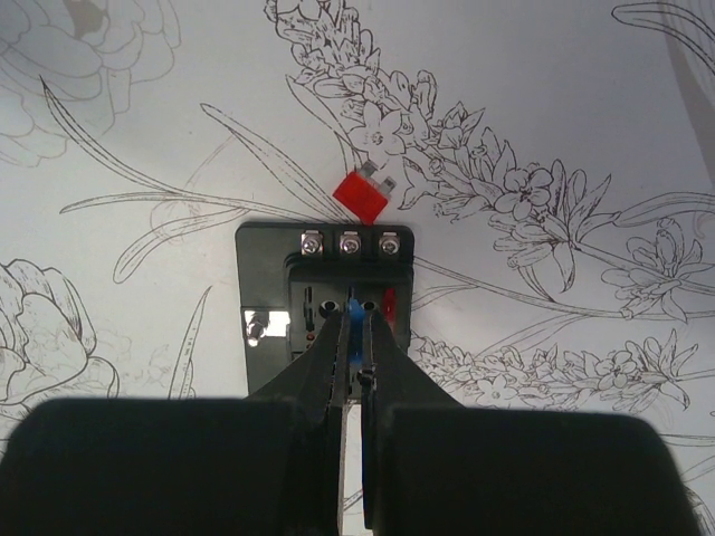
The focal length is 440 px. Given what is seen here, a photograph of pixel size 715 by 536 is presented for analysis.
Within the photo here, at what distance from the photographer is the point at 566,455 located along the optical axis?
0.032 m

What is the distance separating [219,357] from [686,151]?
0.210 meters

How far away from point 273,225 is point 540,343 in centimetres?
12.9

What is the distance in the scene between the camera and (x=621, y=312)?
193 mm

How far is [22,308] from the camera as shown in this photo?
0.615 ft

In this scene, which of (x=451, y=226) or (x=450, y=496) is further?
(x=451, y=226)

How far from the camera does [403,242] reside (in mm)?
173

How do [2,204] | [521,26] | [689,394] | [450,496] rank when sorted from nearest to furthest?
[450,496]
[521,26]
[2,204]
[689,394]

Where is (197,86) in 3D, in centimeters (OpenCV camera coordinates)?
(-5.8, -6.5, 15.5)

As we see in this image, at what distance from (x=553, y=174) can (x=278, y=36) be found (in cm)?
11.3

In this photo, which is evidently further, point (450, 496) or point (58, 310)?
point (58, 310)

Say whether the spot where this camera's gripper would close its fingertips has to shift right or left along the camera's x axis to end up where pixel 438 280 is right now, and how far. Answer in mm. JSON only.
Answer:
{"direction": "right", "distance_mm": 38}

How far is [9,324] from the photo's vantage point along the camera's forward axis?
0.190 metres

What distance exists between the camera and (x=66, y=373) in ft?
0.658

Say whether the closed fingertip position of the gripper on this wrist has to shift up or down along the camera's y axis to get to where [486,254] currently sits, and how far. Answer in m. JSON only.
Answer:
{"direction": "up", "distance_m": 0.025}

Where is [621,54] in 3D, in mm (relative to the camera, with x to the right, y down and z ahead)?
(92, -76, 153)

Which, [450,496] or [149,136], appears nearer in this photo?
[450,496]

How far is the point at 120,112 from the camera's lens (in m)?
0.158

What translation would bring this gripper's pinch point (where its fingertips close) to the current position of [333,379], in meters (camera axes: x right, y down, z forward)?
(0.000, 0.004, -0.060)

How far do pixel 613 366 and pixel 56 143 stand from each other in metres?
0.253

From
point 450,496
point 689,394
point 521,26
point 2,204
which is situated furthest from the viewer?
point 689,394

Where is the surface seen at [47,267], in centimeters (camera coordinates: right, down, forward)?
(-13.0, -0.1, 18.0)

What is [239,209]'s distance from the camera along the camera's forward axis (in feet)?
0.565

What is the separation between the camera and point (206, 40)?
0.490ft

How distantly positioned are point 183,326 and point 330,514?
13.8 cm

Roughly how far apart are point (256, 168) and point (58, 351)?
126 millimetres

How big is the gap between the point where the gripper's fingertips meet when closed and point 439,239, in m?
0.057
